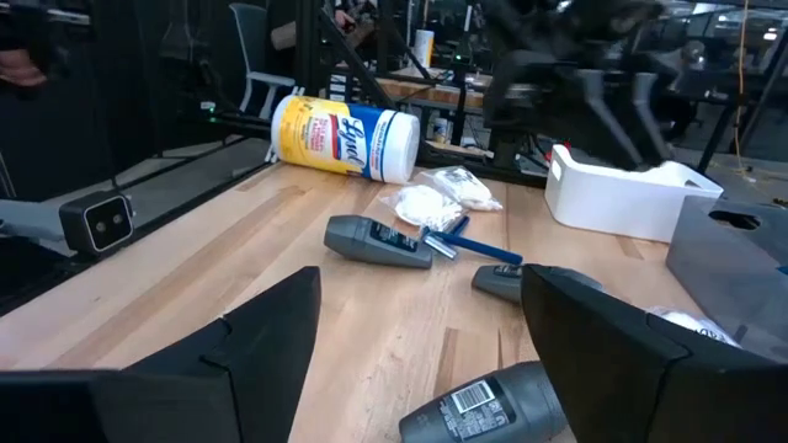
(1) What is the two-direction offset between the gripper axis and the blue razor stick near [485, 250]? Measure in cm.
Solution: Move the gripper 9.4 cm to the right and 13.4 cm down.
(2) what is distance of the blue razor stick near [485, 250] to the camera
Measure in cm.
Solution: Depth: 44.4 cm.
